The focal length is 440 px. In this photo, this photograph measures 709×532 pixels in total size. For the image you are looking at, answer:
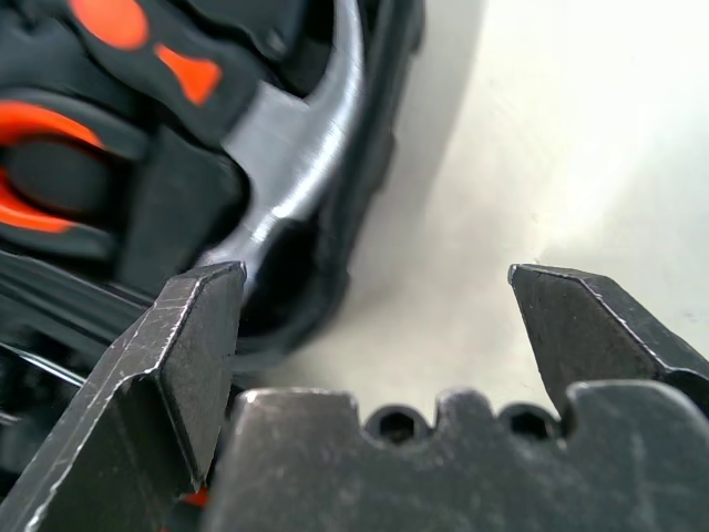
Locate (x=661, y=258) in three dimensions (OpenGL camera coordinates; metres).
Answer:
(0.081, 0.001, -0.111)

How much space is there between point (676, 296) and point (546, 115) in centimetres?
5.9

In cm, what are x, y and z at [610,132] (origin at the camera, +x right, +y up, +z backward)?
(7.1, 3.5, -11.7)

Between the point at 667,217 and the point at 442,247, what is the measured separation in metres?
0.058

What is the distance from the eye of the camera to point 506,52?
4.96 inches

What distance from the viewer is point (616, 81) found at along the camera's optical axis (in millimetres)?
117

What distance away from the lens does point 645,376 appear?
2.45 inches

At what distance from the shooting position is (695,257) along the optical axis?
0.109 m

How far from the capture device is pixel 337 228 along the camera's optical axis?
0.385 ft

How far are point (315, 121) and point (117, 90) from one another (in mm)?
58

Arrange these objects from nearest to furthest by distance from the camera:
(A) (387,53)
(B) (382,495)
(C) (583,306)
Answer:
(B) (382,495)
(C) (583,306)
(A) (387,53)

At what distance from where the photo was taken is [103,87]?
4.73 inches

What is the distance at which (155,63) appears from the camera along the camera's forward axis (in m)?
0.114

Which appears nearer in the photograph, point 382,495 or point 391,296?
point 382,495

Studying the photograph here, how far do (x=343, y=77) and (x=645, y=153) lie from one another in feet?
0.268

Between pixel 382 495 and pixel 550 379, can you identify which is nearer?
pixel 382 495

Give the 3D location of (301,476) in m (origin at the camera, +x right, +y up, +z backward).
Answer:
(-0.004, -0.021, -0.042)

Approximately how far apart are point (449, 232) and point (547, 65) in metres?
0.054

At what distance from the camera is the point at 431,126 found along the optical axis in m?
0.133

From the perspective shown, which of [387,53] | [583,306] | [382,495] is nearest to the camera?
[382,495]

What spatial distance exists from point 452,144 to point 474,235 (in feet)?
0.093

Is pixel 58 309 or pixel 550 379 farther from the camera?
pixel 58 309

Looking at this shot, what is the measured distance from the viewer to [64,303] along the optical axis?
0.422ft
